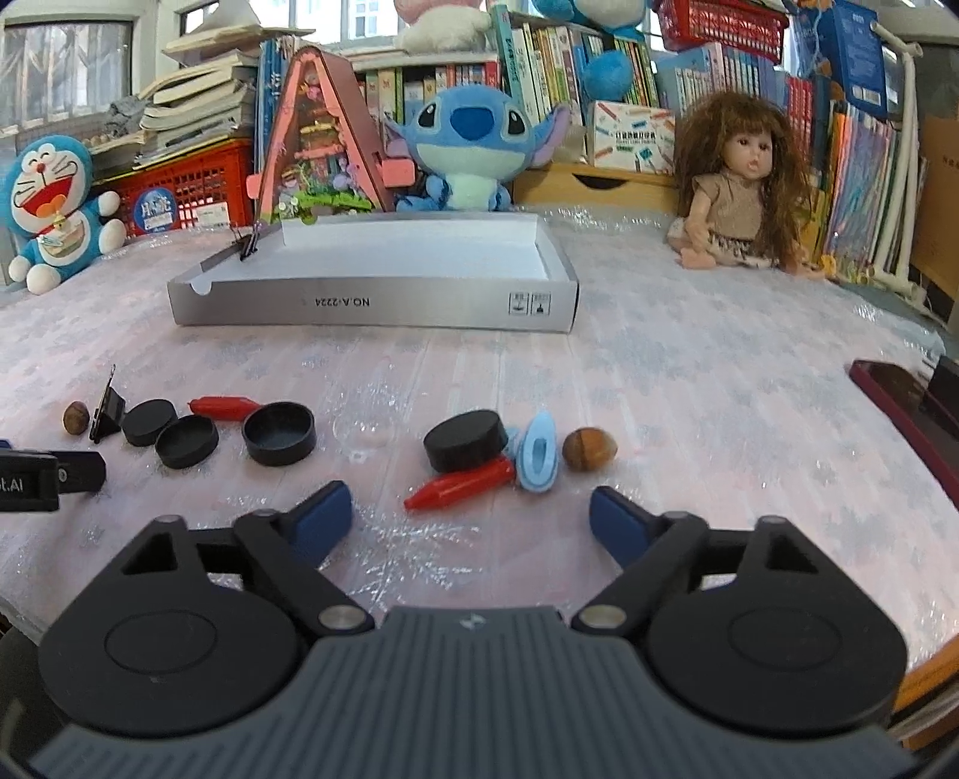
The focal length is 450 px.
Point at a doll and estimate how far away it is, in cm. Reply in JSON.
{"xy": [741, 169], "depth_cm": 42.3}
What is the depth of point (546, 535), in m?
0.155
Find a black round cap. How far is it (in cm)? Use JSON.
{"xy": [471, 439], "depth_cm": 16.9}
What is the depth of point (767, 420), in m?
0.211
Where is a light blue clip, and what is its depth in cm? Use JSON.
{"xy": [537, 461], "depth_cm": 17.6}
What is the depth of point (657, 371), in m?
0.253
